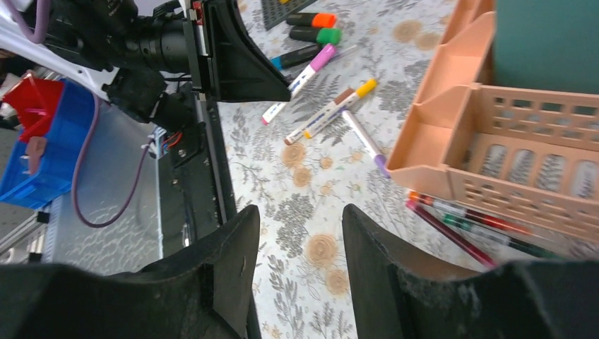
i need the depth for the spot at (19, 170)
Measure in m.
~0.768 m
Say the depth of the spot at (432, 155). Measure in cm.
~34.5 cm
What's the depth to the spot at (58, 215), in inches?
~28.6 in
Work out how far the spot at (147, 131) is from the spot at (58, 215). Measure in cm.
~32.0 cm
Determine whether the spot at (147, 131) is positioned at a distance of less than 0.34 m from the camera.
no
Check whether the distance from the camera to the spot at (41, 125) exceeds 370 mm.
yes
